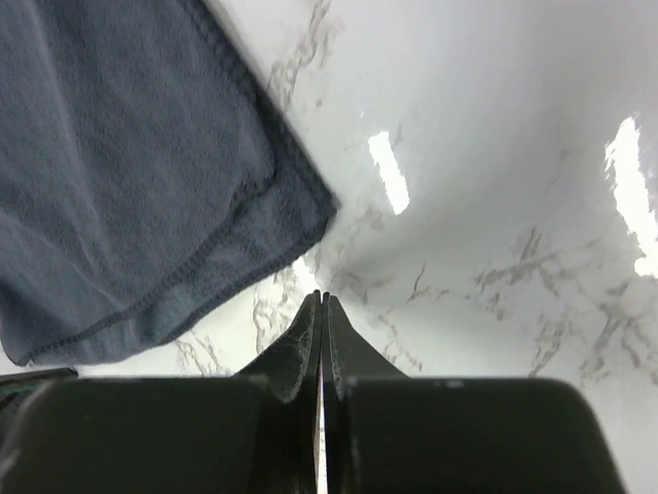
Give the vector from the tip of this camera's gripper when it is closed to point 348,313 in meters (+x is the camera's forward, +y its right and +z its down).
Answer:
(0.009, 0.010, 0.005)

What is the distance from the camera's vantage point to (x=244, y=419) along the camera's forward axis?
33mm

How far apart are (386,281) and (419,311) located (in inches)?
0.62

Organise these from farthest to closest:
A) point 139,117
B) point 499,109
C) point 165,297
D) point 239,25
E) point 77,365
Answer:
1. point 77,365
2. point 165,297
3. point 139,117
4. point 239,25
5. point 499,109

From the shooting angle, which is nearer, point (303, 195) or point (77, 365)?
point (303, 195)

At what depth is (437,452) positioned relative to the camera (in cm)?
3.1

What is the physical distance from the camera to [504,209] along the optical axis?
0.115 metres

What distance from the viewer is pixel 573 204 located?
10.6 cm

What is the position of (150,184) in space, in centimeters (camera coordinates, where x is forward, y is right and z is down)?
(16.9, -7.5, -2.7)

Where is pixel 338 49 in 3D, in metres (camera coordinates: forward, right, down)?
(0.119, 0.003, -0.059)

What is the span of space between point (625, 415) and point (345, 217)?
0.350 feet

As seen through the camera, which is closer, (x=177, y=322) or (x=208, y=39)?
(x=208, y=39)

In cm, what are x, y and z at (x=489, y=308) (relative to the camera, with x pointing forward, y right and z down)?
(12.9, 5.2, 1.9)

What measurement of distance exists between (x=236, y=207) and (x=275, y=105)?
1.65 inches

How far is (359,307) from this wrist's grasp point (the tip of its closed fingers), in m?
0.015

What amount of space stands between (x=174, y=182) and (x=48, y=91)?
76 mm

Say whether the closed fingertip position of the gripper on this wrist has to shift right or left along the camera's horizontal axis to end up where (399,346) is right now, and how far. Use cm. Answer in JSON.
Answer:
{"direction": "right", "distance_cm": 2.9}

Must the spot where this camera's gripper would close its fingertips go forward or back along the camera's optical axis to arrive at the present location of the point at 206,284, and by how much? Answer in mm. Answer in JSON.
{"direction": "forward", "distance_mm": 29}

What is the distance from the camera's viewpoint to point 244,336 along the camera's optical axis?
0.194 meters

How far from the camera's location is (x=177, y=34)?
13.7cm

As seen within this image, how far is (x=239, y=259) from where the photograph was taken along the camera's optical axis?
0.165 m

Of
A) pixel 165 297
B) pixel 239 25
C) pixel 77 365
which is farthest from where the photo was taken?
pixel 77 365

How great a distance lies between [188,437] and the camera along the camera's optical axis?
0.103 feet

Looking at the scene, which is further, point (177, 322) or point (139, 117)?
point (177, 322)

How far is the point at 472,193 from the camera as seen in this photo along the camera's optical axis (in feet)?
0.384

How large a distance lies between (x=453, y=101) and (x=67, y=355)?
29.3cm

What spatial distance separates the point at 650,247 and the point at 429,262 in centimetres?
5.8
